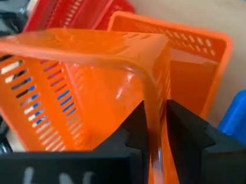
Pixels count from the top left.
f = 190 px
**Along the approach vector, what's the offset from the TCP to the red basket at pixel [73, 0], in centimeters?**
20.3 cm

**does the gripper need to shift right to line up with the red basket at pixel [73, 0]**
no

